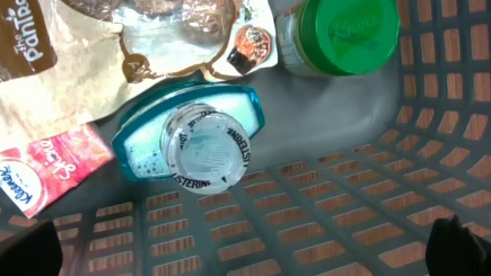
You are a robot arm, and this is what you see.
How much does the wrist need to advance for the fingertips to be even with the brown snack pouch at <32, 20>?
Approximately 16.9 cm
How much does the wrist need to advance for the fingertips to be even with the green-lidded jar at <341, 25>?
Approximately 17.2 cm
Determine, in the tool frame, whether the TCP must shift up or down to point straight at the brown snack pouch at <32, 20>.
Up
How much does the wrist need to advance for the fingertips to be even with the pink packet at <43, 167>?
Approximately 13.6 cm
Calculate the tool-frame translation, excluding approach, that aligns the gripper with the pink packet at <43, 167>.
13.8 cm to the left and 7.2 cm down
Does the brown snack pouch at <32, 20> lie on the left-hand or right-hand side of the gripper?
Left
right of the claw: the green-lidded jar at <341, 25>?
Yes
